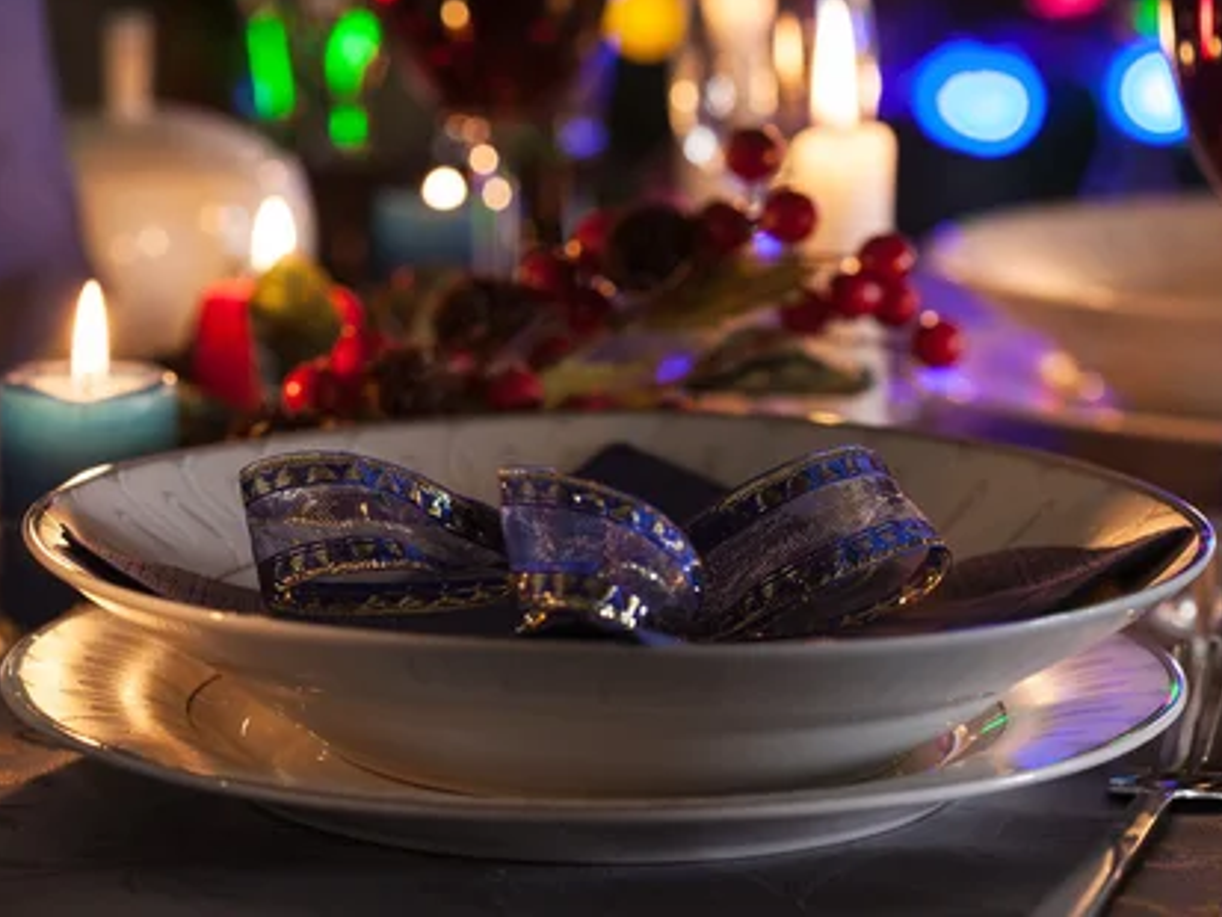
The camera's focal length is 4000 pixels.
Which is nearer to us in this shot, the stacked plate at pixel x=590, y=699 or the lit candle at pixel x=841, y=143? Answer in a sentence. From the camera's viewpoint, the closer of the stacked plate at pixel x=590, y=699 and the lit candle at pixel x=841, y=143 is the stacked plate.
What's the z-distance of the charger plate at pixel x=338, y=797 from the camera? Answer in a sentence. The z-distance from the camera to the charger plate at pixel x=338, y=797 is 80.4 cm.
What is the length of the charger plate at pixel x=338, y=797 at its widest or tallest, whichever is longer? Answer in a sentence. The longest visible dimension of the charger plate at pixel x=338, y=797 is 23.8 cm.
